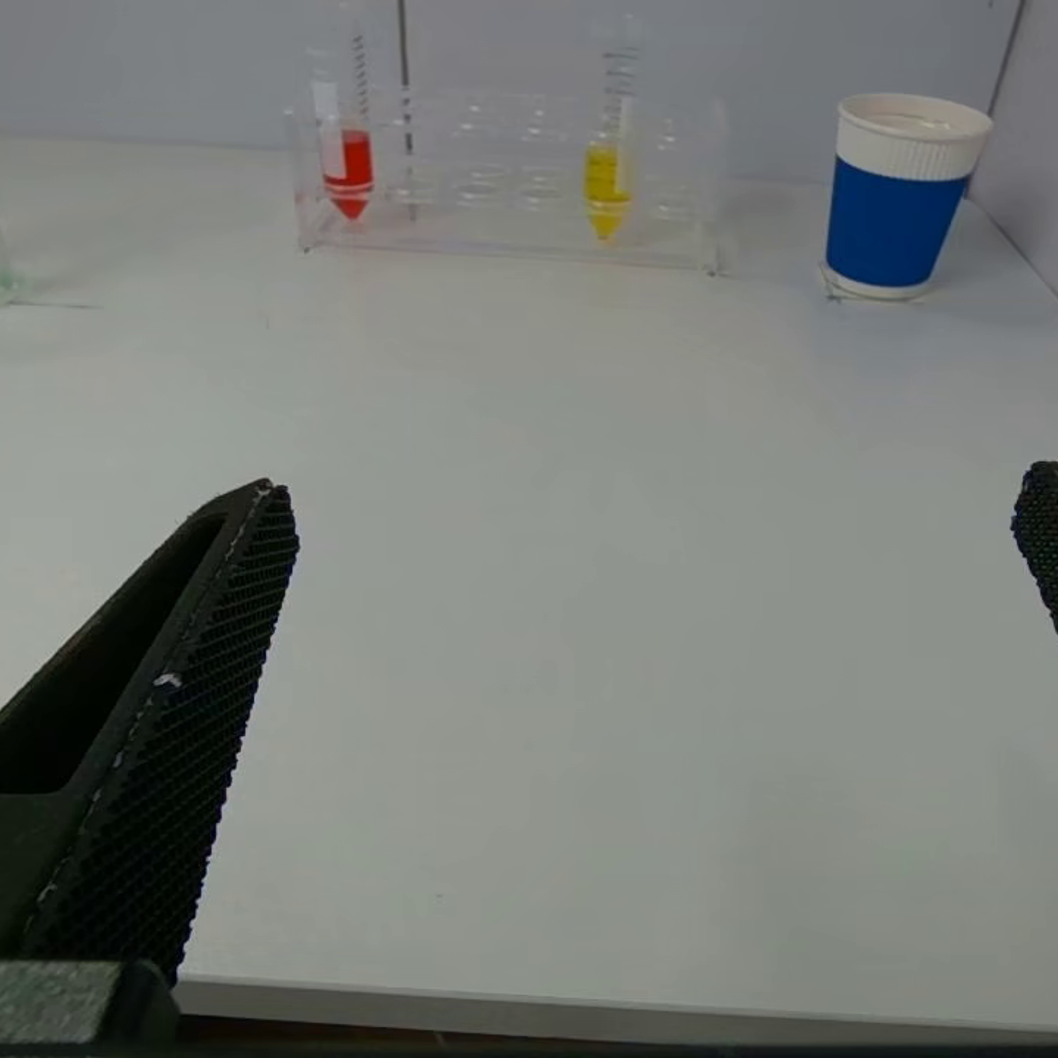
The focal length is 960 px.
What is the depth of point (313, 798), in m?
0.248
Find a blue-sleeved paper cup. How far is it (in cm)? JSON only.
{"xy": [910, 137], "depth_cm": 45.9}
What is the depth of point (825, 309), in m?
0.504
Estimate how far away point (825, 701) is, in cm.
28.4
